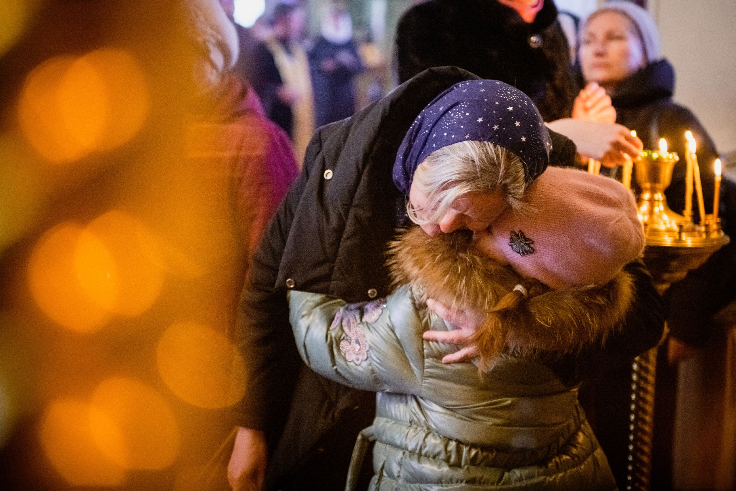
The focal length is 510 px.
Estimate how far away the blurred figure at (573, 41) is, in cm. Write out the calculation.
Opposite edges: (559, 9), (575, 66)
Real span ≈ 20.9 cm
Span in pixels = √((575 − 559)² + (66 − 9)²) = 59 px
Depth = focal length × real span ÷ span in pixels = 510 × 20.9 ÷ 59 = 180.7 cm
